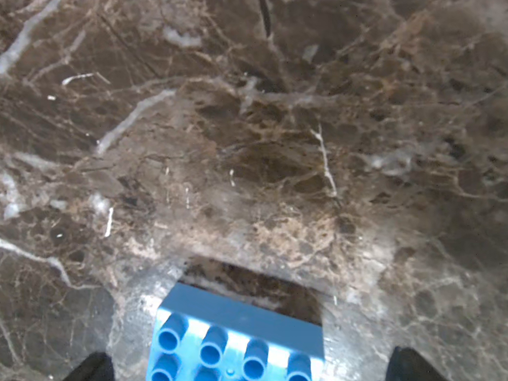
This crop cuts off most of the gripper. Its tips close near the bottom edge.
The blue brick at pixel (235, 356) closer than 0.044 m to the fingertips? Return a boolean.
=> True
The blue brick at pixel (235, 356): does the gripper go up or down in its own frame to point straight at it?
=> Down
